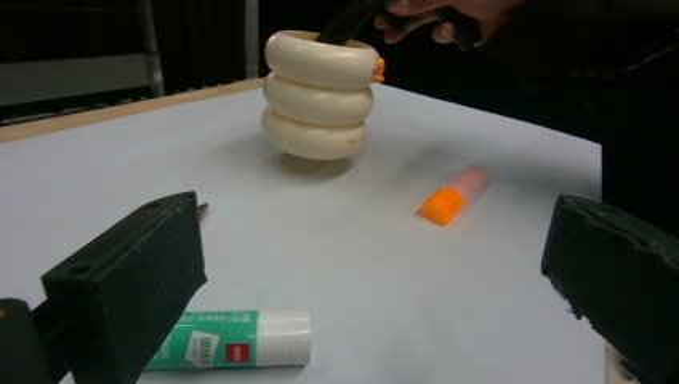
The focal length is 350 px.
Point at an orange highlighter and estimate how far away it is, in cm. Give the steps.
Location: (442, 207)
Opposite edges: (446, 185), (464, 203)
Apparent size = √((464 − 446)² + (203 − 185)²) = 25 px
True size ≈ 2.3 cm
Distance from the camera = focal length × true size ÷ apparent size = 350 × 2.3 ÷ 25 = 32.2 cm
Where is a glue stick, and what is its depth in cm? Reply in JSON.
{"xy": [218, 340], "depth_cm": 15.7}
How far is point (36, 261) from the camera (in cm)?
21.1
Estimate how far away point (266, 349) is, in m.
0.160
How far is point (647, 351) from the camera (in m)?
0.062
